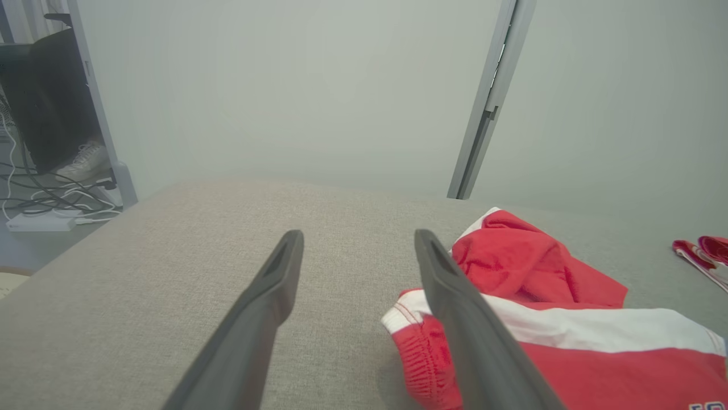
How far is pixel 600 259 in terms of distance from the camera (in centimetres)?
35.6

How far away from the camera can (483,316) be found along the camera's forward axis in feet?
0.22

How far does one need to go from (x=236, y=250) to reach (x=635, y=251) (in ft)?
1.77

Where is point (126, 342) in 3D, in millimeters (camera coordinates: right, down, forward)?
(-178, 109, 205)

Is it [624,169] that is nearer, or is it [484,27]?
[484,27]

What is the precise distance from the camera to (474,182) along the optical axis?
0.76 metres

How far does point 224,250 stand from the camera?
1.008 feet

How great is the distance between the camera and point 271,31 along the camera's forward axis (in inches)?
23.19

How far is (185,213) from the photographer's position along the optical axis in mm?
370

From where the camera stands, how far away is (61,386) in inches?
6.85

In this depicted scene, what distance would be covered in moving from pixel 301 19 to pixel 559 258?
24.50 inches

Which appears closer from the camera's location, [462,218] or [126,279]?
[126,279]

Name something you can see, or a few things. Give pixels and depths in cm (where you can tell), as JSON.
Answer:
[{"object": "garment", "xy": [540, 285], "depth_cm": 24.2}, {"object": "dark cabinet", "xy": [52, 114]}]

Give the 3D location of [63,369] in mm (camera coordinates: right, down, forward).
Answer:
(-210, 120, 184)

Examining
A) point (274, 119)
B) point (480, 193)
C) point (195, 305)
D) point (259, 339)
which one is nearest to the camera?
point (259, 339)

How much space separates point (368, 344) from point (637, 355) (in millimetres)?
194

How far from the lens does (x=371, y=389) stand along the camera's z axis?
193mm

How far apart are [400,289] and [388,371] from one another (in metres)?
0.08
